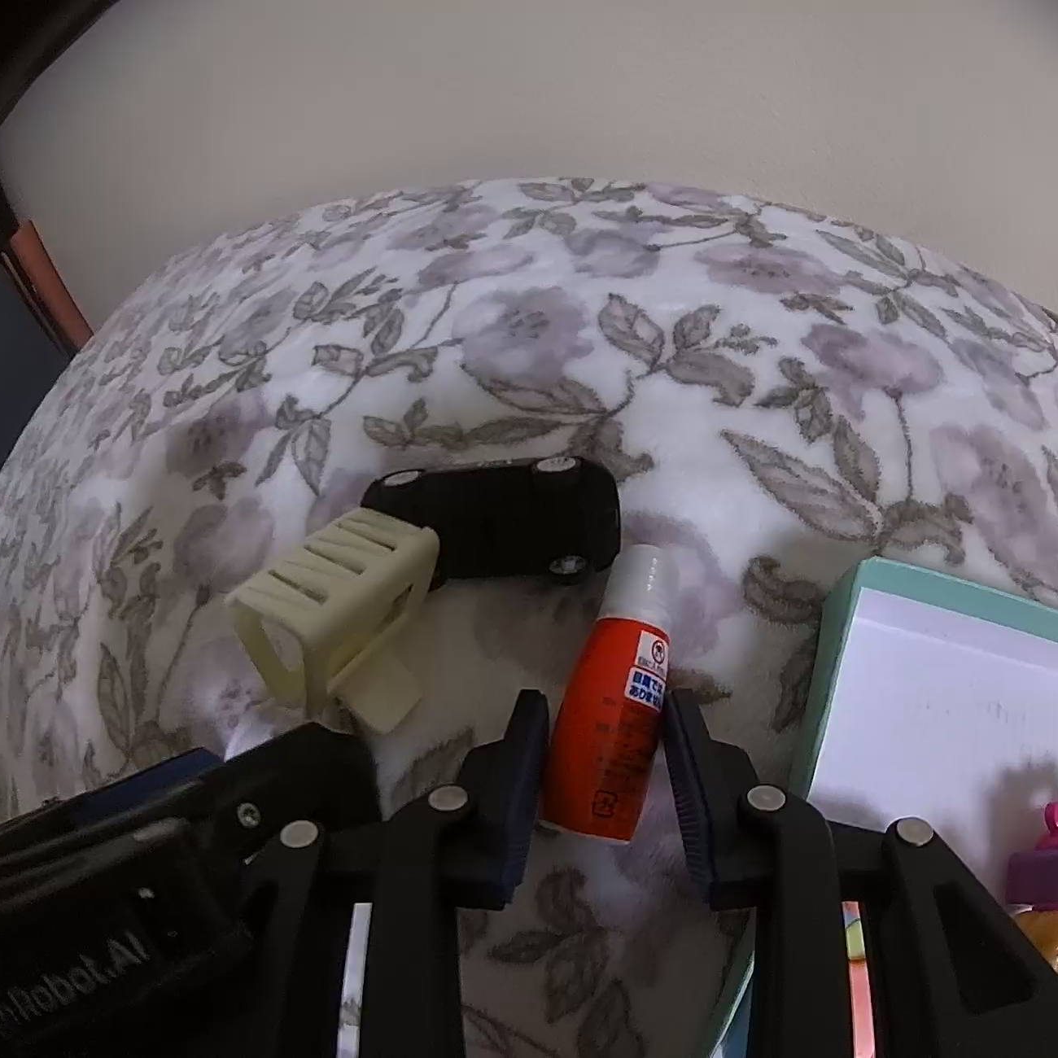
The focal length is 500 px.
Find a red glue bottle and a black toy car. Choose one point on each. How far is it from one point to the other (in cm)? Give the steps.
Red glue bottle: at (620, 701), depth ≈ 11.1 cm
Black toy car: at (510, 526), depth ≈ 12.8 cm
Gap across the image ≈ 5.0 cm
Depth gap = 12.8 - 11.1 = 1.7 cm
Distance = √(gap across the image² + depth gap²) = √(5.0² + 1.7²) = 5.3 cm
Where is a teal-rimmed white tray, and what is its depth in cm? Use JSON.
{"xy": [950, 676], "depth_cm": 12.1}
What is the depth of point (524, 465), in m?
0.127
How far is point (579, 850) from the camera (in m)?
0.114
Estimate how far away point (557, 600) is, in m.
0.144
